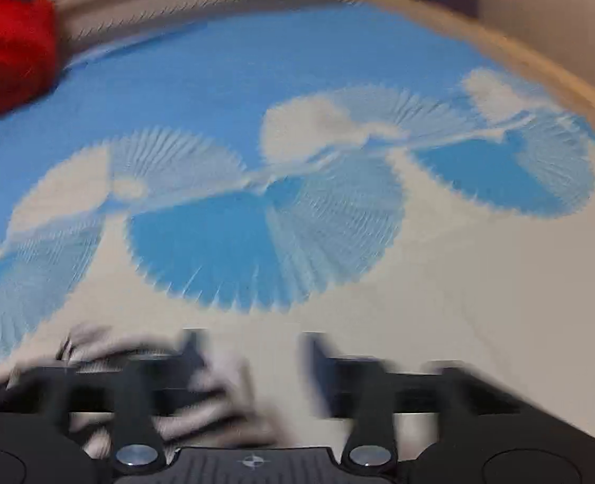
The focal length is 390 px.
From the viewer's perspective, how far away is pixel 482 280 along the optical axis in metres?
0.279

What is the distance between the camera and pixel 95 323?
10.21 inches

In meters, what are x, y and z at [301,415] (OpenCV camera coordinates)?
(0.004, 0.099, 0.213)

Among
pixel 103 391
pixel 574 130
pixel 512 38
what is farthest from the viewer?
pixel 512 38

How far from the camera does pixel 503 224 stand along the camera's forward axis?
32.0 cm

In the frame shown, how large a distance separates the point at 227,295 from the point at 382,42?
59.5 centimetres

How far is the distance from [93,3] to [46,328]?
3.471ft

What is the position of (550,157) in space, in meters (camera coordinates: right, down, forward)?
(0.299, -0.098, 0.389)

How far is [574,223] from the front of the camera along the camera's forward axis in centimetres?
31.6

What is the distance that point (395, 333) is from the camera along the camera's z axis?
0.826ft

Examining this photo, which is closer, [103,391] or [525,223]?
[103,391]

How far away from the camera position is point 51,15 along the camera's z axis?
0.713 meters

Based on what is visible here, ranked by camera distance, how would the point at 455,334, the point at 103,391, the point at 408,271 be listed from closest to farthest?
the point at 103,391 → the point at 455,334 → the point at 408,271

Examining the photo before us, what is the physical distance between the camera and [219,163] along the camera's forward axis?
1.310ft

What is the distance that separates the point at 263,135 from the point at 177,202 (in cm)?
13.5

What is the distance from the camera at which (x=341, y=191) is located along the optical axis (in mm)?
358

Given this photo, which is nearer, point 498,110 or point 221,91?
point 498,110

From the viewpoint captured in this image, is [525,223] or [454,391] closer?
[454,391]

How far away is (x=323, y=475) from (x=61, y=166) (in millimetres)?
499

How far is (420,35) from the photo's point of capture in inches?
26.89

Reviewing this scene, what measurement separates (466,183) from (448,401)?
32.8 cm

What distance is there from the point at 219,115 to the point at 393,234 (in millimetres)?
286

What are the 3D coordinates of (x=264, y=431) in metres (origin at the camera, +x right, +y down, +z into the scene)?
(-0.017, 0.106, 0.204)
